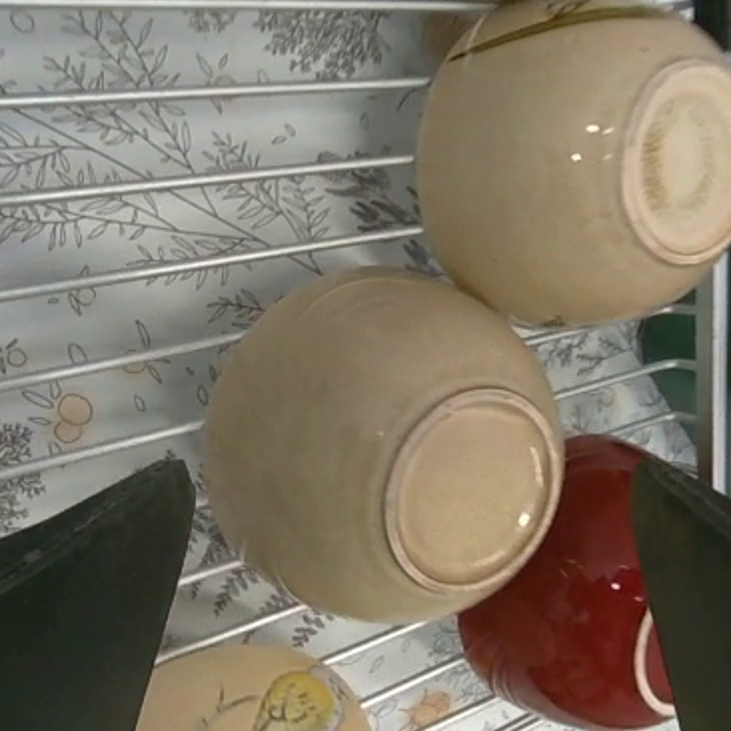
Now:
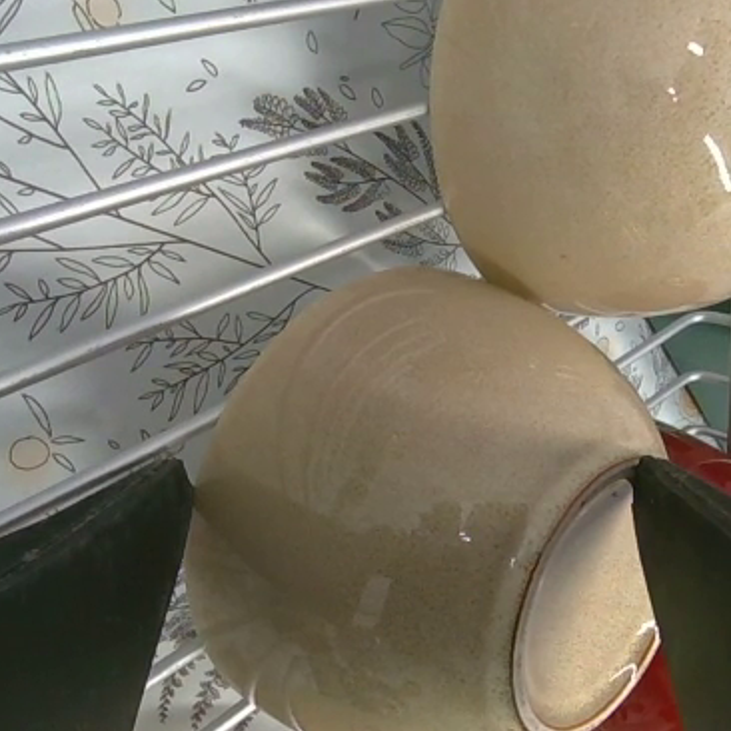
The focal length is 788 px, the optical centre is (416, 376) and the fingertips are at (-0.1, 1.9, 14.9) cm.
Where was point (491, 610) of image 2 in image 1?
[374, 466]
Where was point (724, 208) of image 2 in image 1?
[594, 225]
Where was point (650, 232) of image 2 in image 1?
[545, 241]
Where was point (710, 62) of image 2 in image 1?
[577, 124]
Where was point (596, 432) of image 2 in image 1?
[472, 364]
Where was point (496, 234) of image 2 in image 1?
[453, 244]
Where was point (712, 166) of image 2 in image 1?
[582, 193]
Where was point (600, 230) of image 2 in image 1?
[514, 239]
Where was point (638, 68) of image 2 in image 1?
[532, 127]
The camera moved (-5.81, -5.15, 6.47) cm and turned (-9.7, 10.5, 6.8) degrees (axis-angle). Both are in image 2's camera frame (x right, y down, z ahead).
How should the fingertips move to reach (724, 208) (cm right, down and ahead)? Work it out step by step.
In image 1: (594, 225)
Lens distortion: small
Without the rotation = (594, 225) rotated by (9.7, -10.5, -6.8) degrees = (424, 73)
Disparity in x = 424 − 724 = -300 px
Pixels from centre = 424 − 416 = 8 px
Depth = (focal length × move right − pixels from centre × move ahead) ÷ disparity = (788 × (-5.81) − 8 × 6.47) ÷ (-300) = (-4578.28 − 51.76) ÷ (-300) = -4630.04 ÷ (-300) = 15.4 cm
Right of the camera = (x − centre x) × depth ÷ focal length = (724 − 416) × 15.4 ÷ 788 = 6.0 cm
Down from the camera = (y − centre y) × depth ÷ focal length = (208 − 376) × 15.4 ÷ 788 = -3.3 cm
Offset = (right, down, depth) − fingertips = (6.0, -3.3, 15.4) − (-0.1, 1.9, 14.9) = (6.1, -5.2, 0.5) cm
Between the fingers? no
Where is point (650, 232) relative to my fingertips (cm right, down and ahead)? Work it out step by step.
In image 1: (545, 241)
Lens distortion: small
Without the rotation = (545, 241) rotated by (9.7, -10.5, -6.8) degrees = (376, 94)
Disparity in x = 376 − 650 = -274 px
Pixels from centre = 376 − 416 = -40 px
Depth = (focal length × move right − pixels from centre × move ahead) ÷ disparity = (788 × (-5.81) − (-40) × 6.47) ÷ (-274) = (-4578.28 − (-258.8)) ÷ (-274) = -4319.48 ÷ (-274) = 15.8 cm
Right of the camera = (x − centre x) × depth ÷ focal length = (650 − 416) × 15.8 ÷ 788 = 4.7 cm
Down from the camera = (y − centre y) × depth ÷ focal length = (232 − 376) × 15.8 ÷ 788 = -2.9 cm
Offset = (right, down, depth) − fingertips = (4.7, -2.9, 15.8) − (-0.1, 1.9, 14.9) = (4.8, -4.8, 0.9) cm
Between the fingers? no
